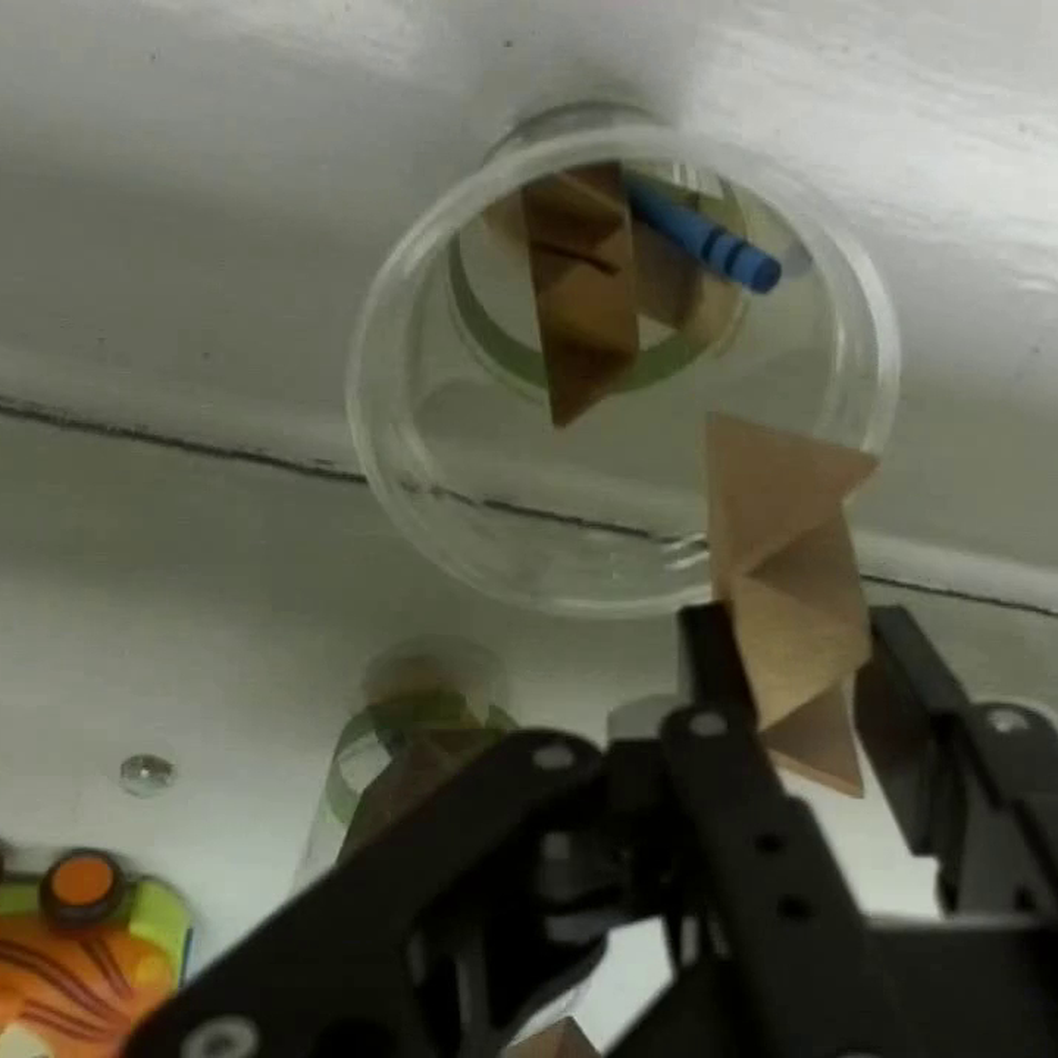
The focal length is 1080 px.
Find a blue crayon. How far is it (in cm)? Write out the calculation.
Location: (703, 237)
Opposite edges: (627, 193), (776, 286)
Size in pixels = √((776 - 627)² + (286 - 193)²) = 176 px
Physical size ≈ 3.6 cm
Depth = focal length × physical size / size in pixels = 1080 × 3.6 / 176 = 22.1 cm
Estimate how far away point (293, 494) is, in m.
0.325
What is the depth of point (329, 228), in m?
0.276
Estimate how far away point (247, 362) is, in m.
0.297
